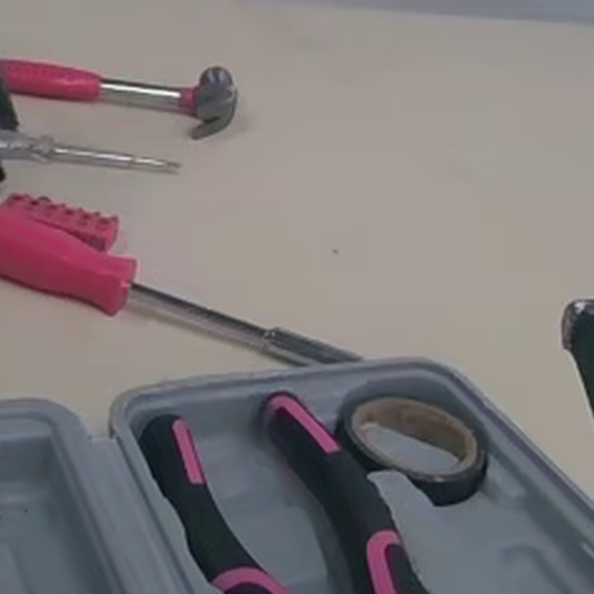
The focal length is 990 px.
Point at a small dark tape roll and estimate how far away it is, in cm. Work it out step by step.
Pixel: (425, 423)
Edges: (356, 409), (482, 480)
Apparent span = √((482 - 356)² + (480 - 409)²) = 145 px
True span ≈ 4.1 cm
Depth = focal length × true span / apparent span = 990 × 4.1 / 145 = 28.0 cm
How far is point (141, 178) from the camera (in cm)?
45.1
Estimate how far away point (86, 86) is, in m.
0.532
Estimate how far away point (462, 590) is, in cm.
23.4
